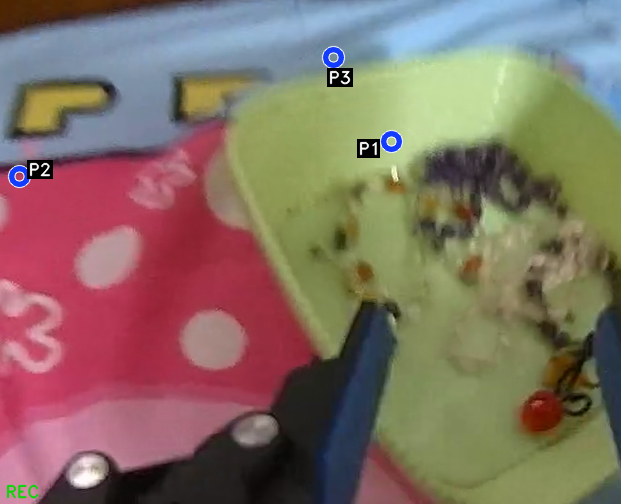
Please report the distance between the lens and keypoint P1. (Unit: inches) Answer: 9.8 in.
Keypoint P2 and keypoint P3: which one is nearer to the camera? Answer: Keypoint P2.
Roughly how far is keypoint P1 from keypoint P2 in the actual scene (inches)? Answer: 6.7 in.
